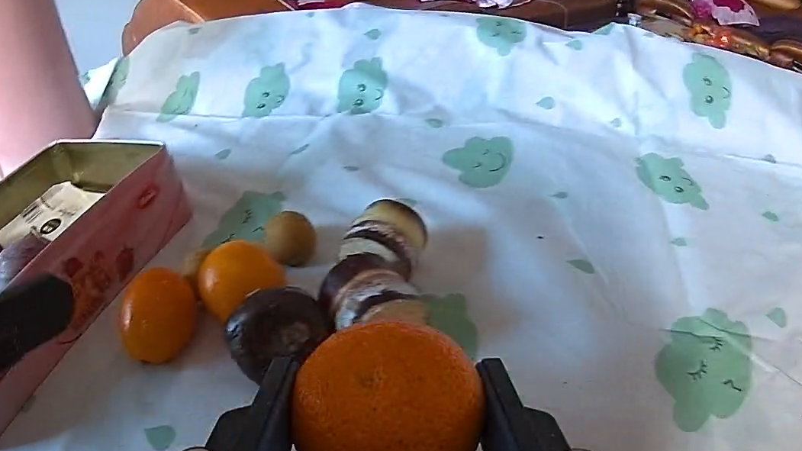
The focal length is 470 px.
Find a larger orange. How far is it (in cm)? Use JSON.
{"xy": [388, 400], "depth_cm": 9.2}
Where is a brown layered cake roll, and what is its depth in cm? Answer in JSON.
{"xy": [362, 287], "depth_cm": 16.4}
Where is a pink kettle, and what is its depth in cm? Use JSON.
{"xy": [27, 66], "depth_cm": 32.2}
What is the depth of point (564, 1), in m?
2.547
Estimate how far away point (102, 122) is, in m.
0.403
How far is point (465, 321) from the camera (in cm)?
18.9
